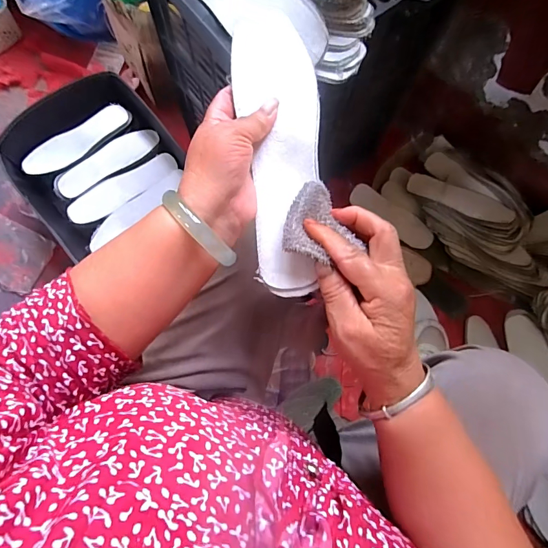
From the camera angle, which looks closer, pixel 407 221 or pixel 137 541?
pixel 137 541

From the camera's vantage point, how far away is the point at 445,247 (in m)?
0.853

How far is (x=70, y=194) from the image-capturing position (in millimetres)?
758

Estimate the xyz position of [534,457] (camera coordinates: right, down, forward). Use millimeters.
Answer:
(226, 158, 355)

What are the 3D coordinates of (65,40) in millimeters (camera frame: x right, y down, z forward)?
(-556, -623, 978)

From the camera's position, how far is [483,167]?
86.8 centimetres

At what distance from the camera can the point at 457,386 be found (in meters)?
0.379

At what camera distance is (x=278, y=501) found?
236 mm

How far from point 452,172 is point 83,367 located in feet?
2.711

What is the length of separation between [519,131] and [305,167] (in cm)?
66.4

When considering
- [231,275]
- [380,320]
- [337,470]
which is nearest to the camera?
[380,320]

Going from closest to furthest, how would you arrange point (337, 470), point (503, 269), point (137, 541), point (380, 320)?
1. point (137, 541)
2. point (380, 320)
3. point (337, 470)
4. point (503, 269)

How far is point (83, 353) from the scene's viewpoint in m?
0.274

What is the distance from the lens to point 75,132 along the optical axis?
0.788 meters

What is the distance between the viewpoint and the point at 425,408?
28.4cm

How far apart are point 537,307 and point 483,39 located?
1.677 ft

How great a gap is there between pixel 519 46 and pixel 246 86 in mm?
579

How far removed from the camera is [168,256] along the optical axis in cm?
28.0

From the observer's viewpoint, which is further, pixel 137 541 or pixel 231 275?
pixel 231 275

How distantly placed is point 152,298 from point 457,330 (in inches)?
28.86

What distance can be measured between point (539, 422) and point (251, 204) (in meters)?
0.319

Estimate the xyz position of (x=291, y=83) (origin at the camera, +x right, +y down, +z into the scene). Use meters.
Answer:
(0.013, -0.158, 0.311)

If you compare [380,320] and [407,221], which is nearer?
[380,320]
